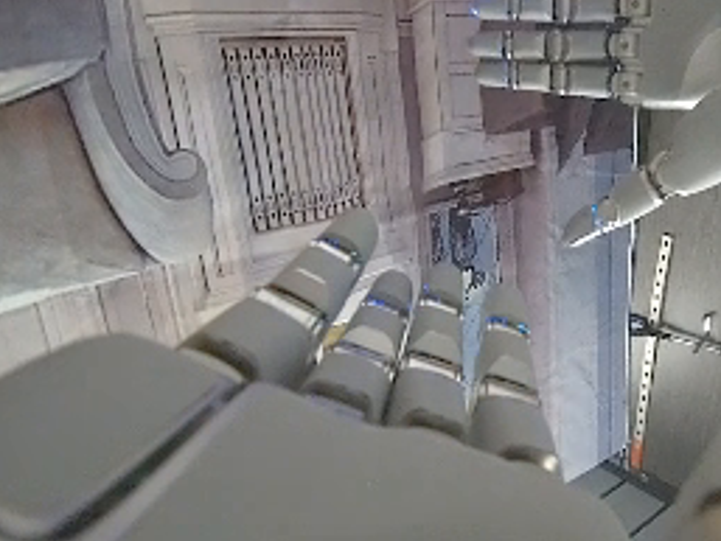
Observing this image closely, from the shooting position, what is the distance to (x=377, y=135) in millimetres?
785

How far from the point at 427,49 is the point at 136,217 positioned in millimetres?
370

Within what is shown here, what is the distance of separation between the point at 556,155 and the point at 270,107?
42.4 centimetres

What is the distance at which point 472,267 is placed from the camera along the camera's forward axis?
0.874 meters

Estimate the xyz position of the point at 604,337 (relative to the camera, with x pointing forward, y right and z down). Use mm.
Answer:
(1011, 418, 108)

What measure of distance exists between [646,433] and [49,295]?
5.553 feet

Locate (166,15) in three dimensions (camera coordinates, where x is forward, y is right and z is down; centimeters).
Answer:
(67.3, -16.9, -22.2)

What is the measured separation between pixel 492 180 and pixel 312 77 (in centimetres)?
27.4

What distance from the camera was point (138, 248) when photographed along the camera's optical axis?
0.697m

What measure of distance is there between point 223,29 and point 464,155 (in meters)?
0.312

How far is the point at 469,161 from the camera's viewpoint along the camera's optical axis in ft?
2.760

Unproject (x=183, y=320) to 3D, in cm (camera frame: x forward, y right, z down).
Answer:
(73.0, -17.1, 5.0)

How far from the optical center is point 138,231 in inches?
27.32

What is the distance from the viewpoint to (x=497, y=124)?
0.854m

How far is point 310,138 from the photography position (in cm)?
75.0

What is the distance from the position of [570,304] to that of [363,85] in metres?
0.459

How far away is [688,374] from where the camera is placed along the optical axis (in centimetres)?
165.8

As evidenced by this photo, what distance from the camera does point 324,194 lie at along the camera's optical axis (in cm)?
77.0
